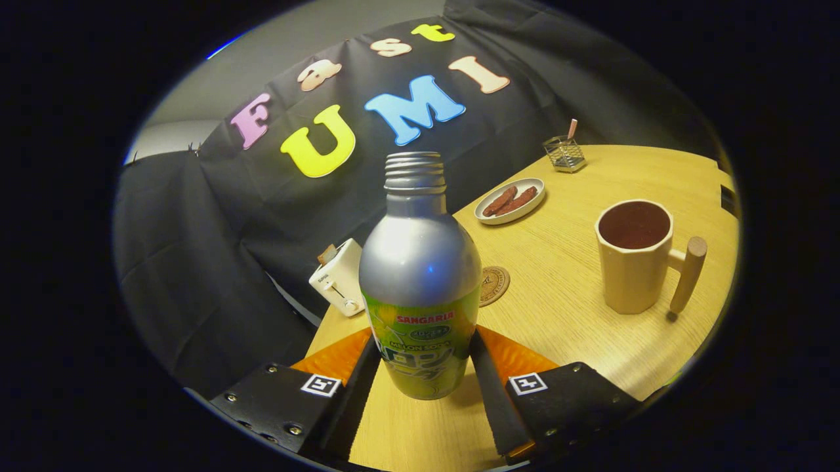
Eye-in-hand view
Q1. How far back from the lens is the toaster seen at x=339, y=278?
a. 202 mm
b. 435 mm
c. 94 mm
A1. b

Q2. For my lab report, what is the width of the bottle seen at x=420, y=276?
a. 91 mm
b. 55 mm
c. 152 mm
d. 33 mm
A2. b

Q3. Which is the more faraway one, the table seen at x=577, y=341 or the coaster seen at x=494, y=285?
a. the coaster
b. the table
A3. a

